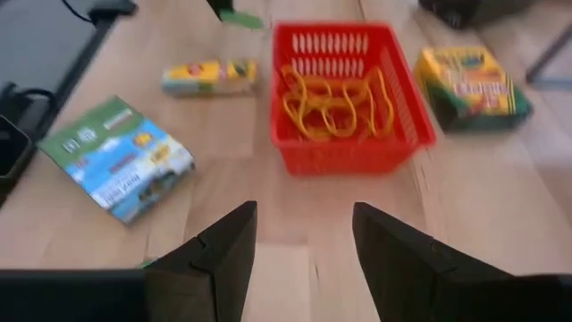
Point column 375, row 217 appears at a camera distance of 0.089 m.
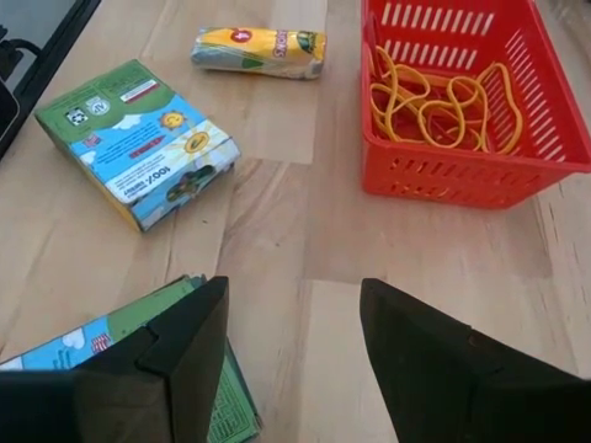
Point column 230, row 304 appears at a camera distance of 0.203 m.
